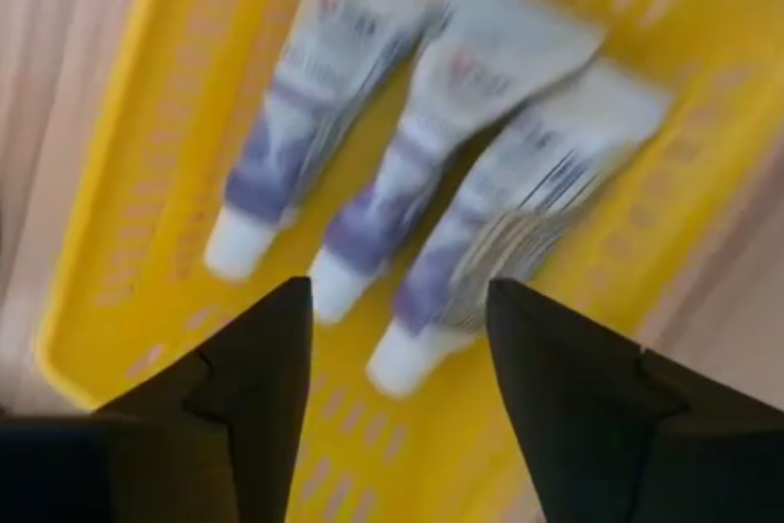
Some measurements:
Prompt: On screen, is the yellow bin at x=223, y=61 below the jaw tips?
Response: No.

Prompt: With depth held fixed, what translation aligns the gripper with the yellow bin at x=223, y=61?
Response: Left by 4.2 centimetres and up by 4.1 centimetres.

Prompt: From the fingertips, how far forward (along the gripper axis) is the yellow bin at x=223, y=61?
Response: 4.9 centimetres.

